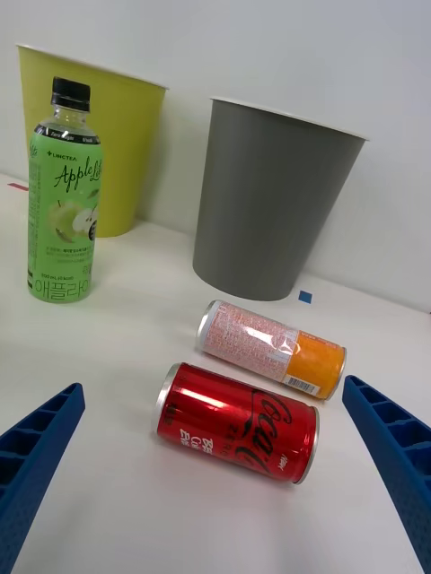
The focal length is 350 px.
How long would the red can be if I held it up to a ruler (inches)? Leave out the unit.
4.1

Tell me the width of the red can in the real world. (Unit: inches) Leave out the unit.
2.0

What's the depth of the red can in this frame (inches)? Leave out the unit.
8.8

